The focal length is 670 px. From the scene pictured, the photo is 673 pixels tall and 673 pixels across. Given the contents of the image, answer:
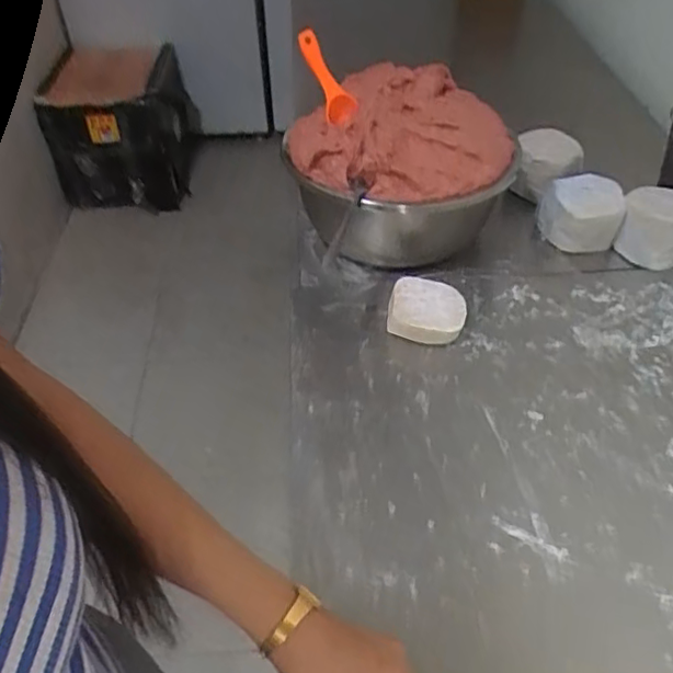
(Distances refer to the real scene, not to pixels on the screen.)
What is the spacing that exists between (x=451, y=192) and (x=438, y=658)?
485 mm

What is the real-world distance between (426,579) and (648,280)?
0.492m

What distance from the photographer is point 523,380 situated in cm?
72.6

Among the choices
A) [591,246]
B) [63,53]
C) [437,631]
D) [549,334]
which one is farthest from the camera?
[63,53]

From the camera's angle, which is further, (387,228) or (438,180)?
(387,228)

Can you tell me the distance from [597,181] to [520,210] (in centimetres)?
13.3

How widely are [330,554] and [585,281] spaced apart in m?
0.471

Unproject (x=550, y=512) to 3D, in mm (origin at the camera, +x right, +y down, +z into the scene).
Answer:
(191, 157, 601)

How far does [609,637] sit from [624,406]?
0.250 m

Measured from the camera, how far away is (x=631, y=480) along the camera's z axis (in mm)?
626

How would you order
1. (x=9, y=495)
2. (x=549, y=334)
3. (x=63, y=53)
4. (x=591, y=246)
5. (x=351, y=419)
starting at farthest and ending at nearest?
(x=63, y=53) → (x=591, y=246) → (x=549, y=334) → (x=351, y=419) → (x=9, y=495)

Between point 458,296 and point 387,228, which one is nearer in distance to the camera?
point 458,296

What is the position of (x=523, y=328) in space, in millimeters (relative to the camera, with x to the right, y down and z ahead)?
(217, -10, 783)

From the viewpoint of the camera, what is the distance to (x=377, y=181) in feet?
2.513

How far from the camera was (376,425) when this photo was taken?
2.256ft

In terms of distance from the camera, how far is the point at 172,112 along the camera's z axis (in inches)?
99.49

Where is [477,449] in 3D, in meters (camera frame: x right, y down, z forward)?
(0.137, 0.111, 0.657)

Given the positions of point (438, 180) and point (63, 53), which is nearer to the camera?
point (438, 180)

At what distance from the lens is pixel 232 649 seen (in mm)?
1261

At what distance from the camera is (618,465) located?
640 mm

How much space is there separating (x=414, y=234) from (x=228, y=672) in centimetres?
87.7

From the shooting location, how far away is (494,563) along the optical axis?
0.567 m

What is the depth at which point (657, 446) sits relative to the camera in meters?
0.649
